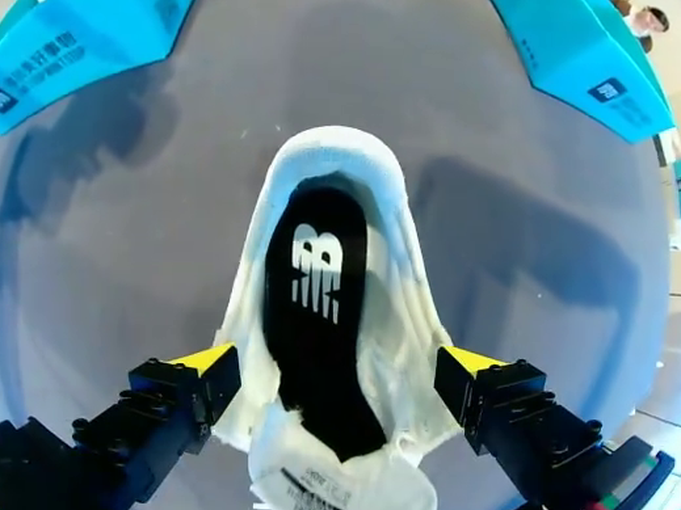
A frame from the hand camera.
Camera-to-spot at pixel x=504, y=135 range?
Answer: Depth: 22.1 cm.
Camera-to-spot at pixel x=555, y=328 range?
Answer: Depth: 23.1 cm.
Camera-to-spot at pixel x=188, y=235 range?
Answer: Depth: 18.2 cm.
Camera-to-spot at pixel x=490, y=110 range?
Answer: Depth: 22.0 cm.
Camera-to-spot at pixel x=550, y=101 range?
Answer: Depth: 23.7 cm.
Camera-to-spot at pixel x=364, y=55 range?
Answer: Depth: 20.2 cm.
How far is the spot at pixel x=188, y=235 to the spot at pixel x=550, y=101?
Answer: Looks like 42.8 cm.
